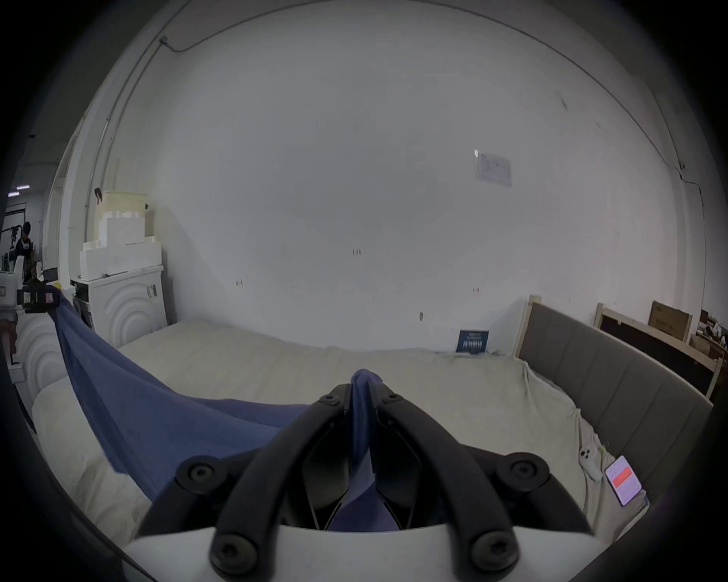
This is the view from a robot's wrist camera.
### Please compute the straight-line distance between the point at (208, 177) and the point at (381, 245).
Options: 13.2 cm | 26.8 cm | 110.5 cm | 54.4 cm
110.5 cm

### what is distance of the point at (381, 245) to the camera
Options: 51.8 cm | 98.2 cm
98.2 cm

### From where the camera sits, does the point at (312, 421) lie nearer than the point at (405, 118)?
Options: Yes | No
Yes

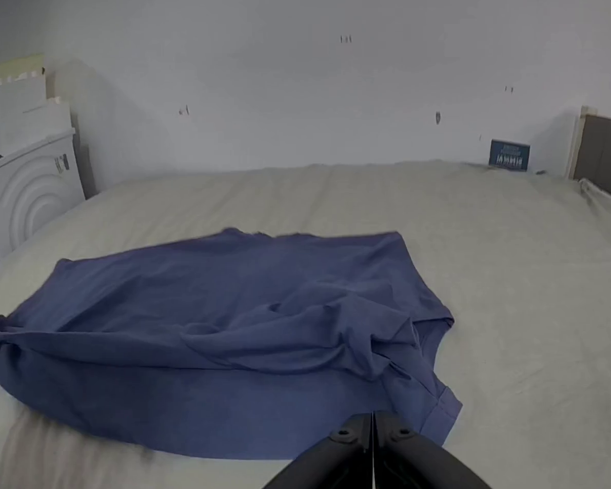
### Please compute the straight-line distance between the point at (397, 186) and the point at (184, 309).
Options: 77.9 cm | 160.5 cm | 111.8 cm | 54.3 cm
54.3 cm

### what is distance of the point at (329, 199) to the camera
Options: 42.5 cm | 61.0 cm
61.0 cm

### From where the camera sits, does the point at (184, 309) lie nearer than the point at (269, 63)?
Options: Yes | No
Yes

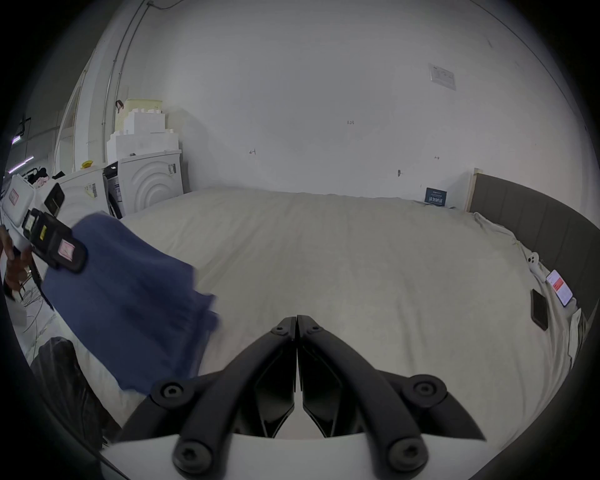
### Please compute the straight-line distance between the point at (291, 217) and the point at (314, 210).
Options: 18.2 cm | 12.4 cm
12.4 cm

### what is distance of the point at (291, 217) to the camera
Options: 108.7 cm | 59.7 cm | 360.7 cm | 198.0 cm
59.7 cm

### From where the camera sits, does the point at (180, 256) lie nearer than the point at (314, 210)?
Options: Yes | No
Yes

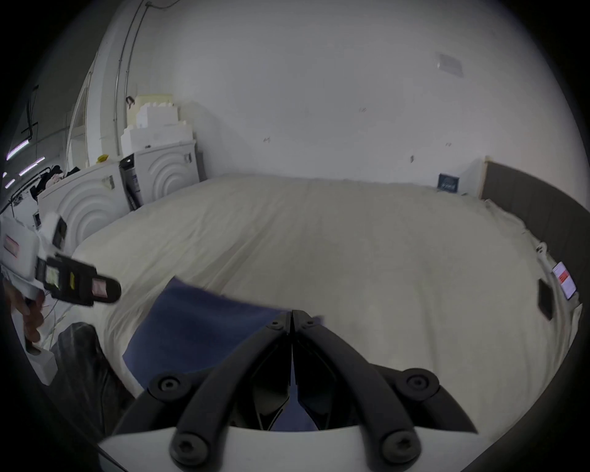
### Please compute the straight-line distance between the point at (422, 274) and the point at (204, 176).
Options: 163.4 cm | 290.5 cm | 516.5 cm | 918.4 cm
163.4 cm

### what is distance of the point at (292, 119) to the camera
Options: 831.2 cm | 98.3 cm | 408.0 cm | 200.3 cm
98.3 cm

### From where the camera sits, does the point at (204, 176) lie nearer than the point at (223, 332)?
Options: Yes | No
No

